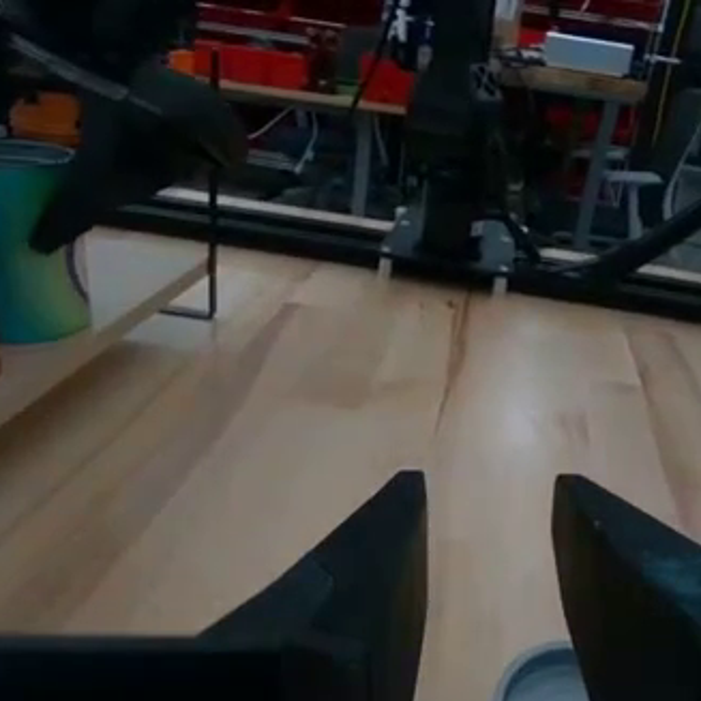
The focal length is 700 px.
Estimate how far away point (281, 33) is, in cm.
340.8
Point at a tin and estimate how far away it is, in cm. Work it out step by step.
Position in the image: (37, 281)
Edge pixels: (15, 140), (38, 342)
Size in the image = √((38 − 15)² + (342 − 140)²) = 203 px
Actual size ≈ 9.6 cm
Depth = focal length × actual size / size in the image = 700 × 9.6 / 203 = 33.1 cm
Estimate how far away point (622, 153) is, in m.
2.761
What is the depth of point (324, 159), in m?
3.368
